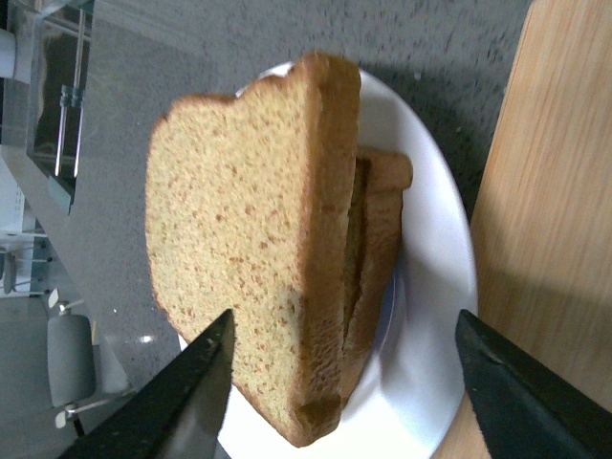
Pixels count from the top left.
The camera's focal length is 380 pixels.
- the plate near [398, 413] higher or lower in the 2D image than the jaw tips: Lower
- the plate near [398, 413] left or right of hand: Right
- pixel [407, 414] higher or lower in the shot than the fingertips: Lower
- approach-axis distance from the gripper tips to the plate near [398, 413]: 0.6 cm
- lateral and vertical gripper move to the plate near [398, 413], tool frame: 2.4 cm right / 4.9 cm down
